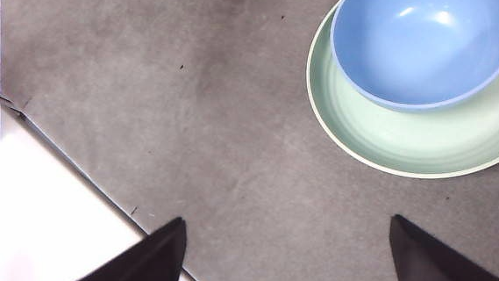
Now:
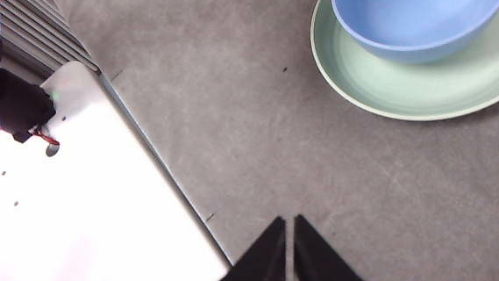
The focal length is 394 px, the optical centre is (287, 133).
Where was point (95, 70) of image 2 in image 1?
[5, 103]
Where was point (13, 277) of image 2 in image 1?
out of view
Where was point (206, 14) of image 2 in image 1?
[103, 30]
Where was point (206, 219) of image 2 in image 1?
[130, 213]
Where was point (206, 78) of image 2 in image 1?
[112, 88]
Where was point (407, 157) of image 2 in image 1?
[293, 120]
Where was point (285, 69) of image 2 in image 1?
[182, 67]
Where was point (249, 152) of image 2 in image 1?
[161, 145]
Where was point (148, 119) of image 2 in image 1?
[63, 137]
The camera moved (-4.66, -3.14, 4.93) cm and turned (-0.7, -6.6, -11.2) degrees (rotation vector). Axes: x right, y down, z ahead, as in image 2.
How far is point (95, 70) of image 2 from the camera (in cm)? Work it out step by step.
In image 1: (5, 103)
Lens distortion: small
Without the rotation = (5, 103) rotated by (0.7, 6.6, 11.2) degrees = (79, 54)
Shift in x = 79 - 95 = -16 px
Pixels from centre = 79 - 287 = -208 px
Depth = (focal length × move right - pixels from centre × move ahead) / shift = (394 × (-4.66) - (-208) × 4.93) / (-16) = (-1836.04 - (-1025.44)) / (-16) = -810.6 / (-16) = 50.7 cm
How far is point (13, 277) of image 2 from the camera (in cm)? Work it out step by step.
In image 1: out of view, so can't triangulate
Depth by eye ≈ 40.7 cm
